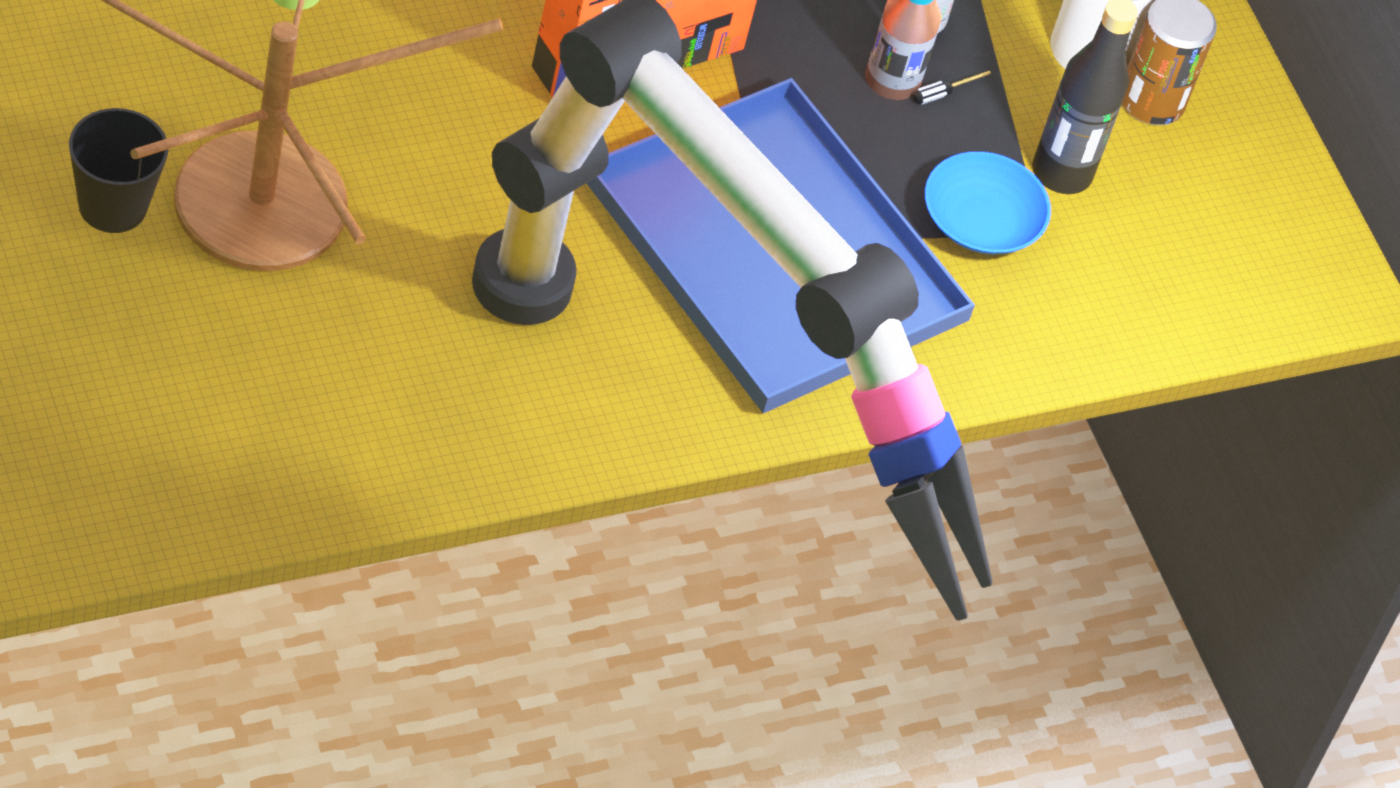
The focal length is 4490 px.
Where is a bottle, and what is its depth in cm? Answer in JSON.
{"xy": [1086, 105], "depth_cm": 412.0}
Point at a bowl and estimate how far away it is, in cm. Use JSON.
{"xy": [987, 202], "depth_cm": 419.2}
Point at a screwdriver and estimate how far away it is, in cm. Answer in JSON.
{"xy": [940, 89], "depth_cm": 425.3}
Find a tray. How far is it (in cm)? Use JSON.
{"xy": [739, 270], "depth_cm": 409.6}
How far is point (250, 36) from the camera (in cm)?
416.9
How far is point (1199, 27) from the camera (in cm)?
420.9
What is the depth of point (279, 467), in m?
3.89
